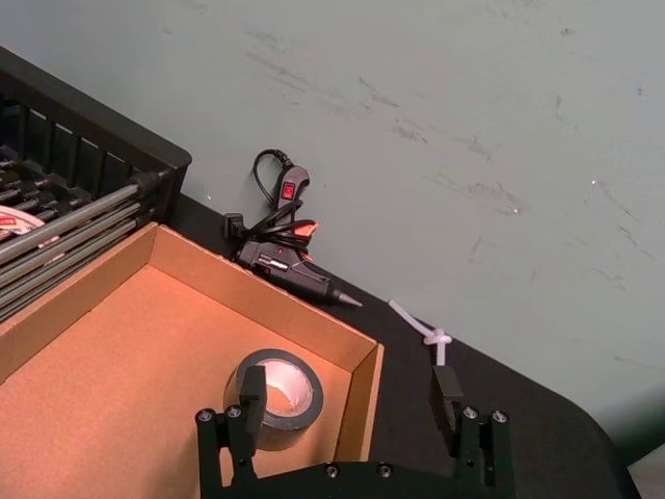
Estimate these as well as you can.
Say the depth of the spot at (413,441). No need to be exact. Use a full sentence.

Relative to the camera, the spot at (413,441) sits at a depth of 12 inches.

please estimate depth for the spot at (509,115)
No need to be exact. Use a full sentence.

The distance from the camera to the spot at (509,115) is 13 inches.

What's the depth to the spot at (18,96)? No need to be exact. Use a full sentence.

The depth of the spot at (18,96) is 12 inches.

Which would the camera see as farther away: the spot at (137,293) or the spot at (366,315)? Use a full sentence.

Of the spot at (137,293) and the spot at (366,315), the one sitting further away is the spot at (366,315).

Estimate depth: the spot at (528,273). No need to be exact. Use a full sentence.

The distance from the camera to the spot at (528,273) is 15 inches.

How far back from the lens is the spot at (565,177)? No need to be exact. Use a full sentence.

The spot at (565,177) sits 13 inches from the camera.

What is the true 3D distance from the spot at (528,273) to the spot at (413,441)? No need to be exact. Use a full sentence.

Going straight from the spot at (528,273) to the spot at (413,441) covers 8 inches.

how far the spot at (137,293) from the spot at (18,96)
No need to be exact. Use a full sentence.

The real-world distance between the spot at (137,293) and the spot at (18,96) is approximately 7 inches.

